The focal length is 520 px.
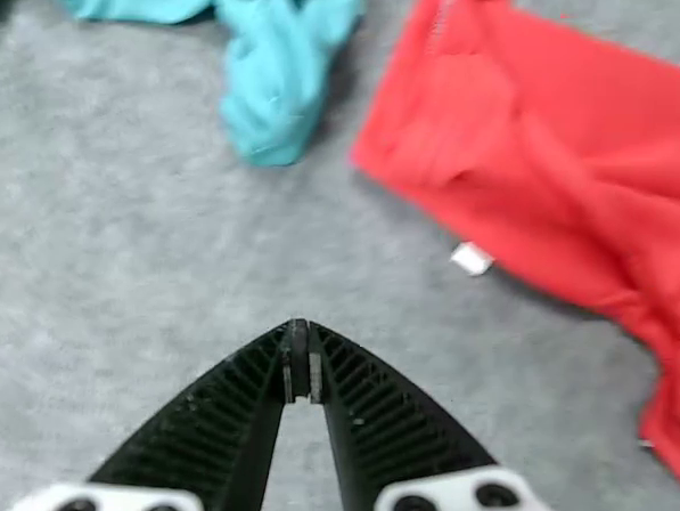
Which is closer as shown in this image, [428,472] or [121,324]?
[428,472]

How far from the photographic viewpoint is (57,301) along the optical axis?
0.238 m

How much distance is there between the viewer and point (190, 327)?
9.44 inches

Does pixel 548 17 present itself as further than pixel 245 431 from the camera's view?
Yes

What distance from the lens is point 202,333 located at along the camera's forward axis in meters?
0.240

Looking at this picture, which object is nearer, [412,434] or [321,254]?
[412,434]

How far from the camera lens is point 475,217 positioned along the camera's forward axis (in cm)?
23.5

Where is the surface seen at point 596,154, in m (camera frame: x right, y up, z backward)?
(0.115, 0.045, -0.236)

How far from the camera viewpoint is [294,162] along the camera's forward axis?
0.790 ft

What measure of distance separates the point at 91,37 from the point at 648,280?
0.914ft

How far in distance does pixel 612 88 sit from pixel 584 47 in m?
0.022

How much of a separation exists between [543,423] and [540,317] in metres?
0.049

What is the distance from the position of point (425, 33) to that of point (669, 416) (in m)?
0.211

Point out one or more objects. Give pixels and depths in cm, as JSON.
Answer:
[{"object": "red shirt", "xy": [547, 153], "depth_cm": 22.6}, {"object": "white tag", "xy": [469, 259], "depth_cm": 24.8}, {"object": "teal shirt", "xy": [279, 74], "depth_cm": 20.0}]

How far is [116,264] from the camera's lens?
239 mm

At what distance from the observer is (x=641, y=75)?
238mm

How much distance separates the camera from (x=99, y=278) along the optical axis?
0.783 feet

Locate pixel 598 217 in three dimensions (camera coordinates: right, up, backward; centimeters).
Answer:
(11.1, 1.6, -22.6)
